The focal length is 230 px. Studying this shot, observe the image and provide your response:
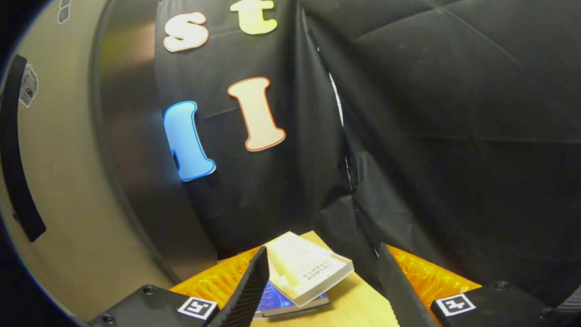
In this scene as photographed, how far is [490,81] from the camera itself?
274 mm

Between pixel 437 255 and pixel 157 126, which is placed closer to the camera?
pixel 157 126

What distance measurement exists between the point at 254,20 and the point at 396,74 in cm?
68.3

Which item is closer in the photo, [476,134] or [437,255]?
[476,134]

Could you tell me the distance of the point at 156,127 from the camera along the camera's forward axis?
0.46 metres

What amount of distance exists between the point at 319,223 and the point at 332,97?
0.60 metres

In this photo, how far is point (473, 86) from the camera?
315 millimetres

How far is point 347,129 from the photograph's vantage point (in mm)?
828

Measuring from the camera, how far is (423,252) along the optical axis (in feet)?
2.03

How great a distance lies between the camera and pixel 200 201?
0.71m

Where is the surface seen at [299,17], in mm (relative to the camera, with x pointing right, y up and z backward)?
(15, 757, -811)

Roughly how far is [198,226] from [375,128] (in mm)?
634

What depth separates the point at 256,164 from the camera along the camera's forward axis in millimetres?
823

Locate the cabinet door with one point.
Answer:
[63,180]

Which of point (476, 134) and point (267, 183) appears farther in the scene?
point (267, 183)

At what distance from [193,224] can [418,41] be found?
0.77 metres

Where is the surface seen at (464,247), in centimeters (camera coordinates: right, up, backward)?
(49.6, -28.9, -45.8)

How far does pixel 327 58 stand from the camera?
77.0 cm
